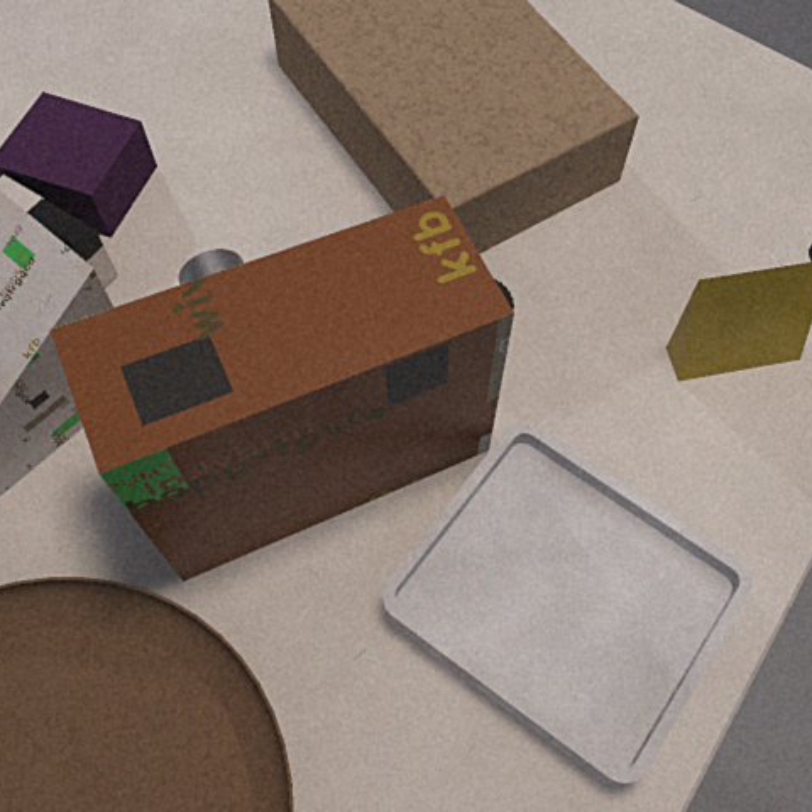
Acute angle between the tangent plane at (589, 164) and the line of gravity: 0°
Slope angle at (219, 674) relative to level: 26°
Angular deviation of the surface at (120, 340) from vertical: 90°
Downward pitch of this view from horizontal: 63°
